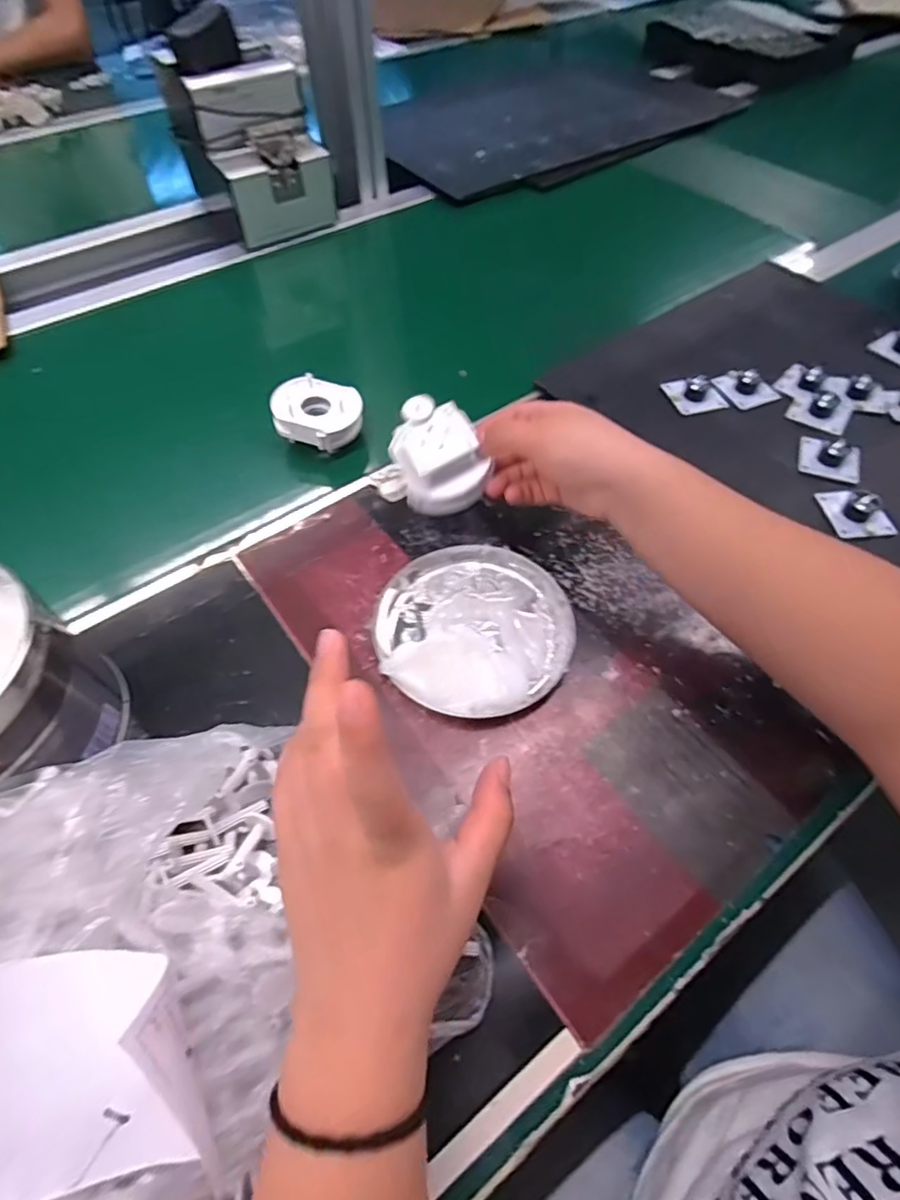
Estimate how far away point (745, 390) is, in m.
0.505
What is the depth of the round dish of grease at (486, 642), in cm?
38.4
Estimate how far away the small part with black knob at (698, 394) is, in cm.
51.1
